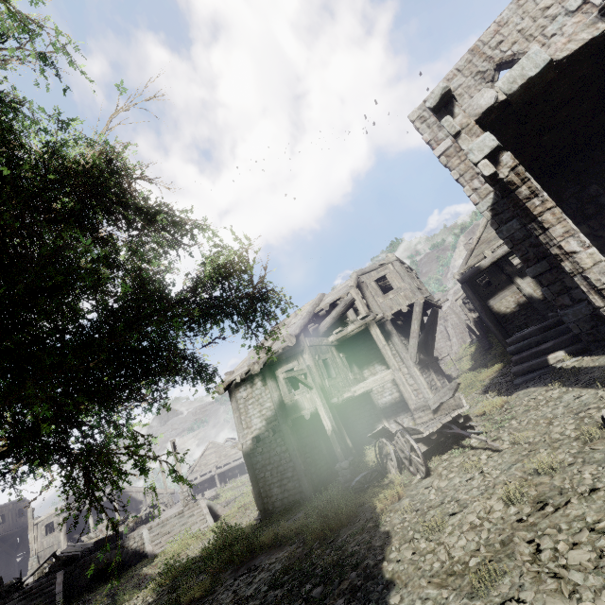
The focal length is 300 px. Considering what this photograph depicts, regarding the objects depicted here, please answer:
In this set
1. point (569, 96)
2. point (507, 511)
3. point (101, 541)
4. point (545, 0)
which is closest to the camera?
point (507, 511)

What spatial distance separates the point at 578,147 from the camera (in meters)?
8.97

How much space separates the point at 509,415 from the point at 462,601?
6.18 m

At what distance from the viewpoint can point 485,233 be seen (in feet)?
69.1

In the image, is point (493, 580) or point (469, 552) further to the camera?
point (469, 552)

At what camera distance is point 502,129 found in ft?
21.8

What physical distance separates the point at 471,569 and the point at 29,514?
35.4 metres

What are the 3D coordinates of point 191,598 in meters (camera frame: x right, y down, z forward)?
(-2.92, 7.80, 7.96)

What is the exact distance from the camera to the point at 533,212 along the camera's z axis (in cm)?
591

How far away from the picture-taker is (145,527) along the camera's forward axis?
21.6 metres

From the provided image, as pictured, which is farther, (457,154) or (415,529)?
(457,154)

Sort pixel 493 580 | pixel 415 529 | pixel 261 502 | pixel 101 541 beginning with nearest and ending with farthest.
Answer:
pixel 493 580, pixel 415 529, pixel 261 502, pixel 101 541

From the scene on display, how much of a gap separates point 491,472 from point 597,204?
857 centimetres

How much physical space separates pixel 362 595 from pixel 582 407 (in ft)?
18.3

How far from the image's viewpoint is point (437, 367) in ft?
62.9

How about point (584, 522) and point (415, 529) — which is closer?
point (584, 522)

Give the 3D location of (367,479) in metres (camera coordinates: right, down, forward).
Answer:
(1.92, 5.27, 8.99)

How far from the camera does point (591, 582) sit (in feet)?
9.21

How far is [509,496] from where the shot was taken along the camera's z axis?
4473mm

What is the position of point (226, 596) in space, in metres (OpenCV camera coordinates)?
(-1.80, 6.94, 7.16)

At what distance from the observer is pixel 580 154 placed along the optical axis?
9.12 metres

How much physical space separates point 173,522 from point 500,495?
2278cm

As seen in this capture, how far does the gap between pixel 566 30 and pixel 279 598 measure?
16551 millimetres
